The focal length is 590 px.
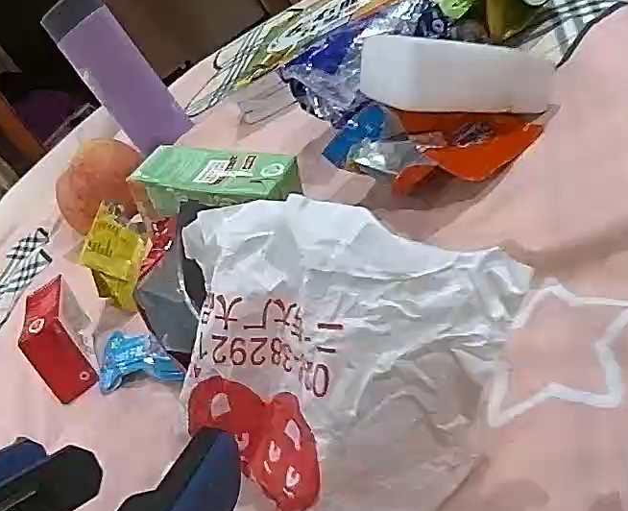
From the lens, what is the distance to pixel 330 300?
135 millimetres

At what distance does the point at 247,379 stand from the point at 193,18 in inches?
153.16

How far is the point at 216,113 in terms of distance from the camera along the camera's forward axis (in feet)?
1.88

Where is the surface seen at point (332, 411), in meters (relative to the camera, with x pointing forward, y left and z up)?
(0.134, -0.004, -0.036)

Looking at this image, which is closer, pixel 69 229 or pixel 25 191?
pixel 69 229

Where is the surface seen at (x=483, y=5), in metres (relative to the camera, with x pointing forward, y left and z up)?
(0.313, -0.093, 0.147)

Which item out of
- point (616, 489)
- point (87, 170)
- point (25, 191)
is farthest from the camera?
point (25, 191)

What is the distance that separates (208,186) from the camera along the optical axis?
0.27m

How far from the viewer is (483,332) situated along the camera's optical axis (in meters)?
0.13

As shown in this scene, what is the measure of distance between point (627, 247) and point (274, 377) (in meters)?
0.12

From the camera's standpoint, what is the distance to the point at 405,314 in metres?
0.13

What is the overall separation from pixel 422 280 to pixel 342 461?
4.8cm

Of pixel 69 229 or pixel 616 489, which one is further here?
pixel 69 229

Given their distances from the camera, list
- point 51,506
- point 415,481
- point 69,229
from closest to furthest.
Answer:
point 415,481 → point 51,506 → point 69,229

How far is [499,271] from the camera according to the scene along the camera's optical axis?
12.7 cm

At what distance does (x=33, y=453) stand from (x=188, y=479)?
0.19 meters

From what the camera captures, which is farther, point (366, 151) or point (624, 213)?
point (366, 151)

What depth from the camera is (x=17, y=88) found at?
3.37 meters

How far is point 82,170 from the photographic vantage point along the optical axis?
0.49 metres

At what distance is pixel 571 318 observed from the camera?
0.17m

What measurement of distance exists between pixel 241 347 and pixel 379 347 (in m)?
0.04

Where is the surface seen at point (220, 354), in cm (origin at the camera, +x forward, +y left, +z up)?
(15.4, 2.5, -2.6)

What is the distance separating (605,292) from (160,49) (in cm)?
395.5
